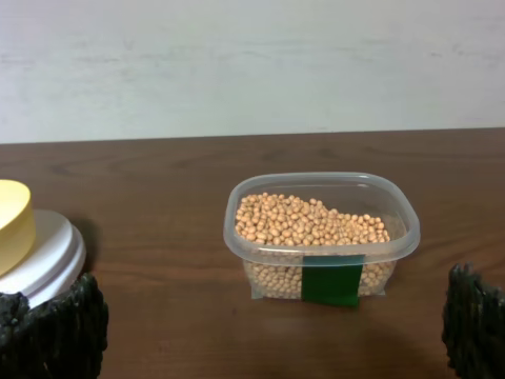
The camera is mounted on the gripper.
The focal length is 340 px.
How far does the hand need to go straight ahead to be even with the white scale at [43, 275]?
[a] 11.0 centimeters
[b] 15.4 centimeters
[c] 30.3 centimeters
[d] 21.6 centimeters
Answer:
b
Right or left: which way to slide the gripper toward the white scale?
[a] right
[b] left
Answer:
b
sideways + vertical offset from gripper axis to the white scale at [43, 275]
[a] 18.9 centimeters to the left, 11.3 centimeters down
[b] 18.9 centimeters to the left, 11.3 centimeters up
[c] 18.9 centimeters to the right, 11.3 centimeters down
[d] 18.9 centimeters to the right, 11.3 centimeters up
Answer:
a
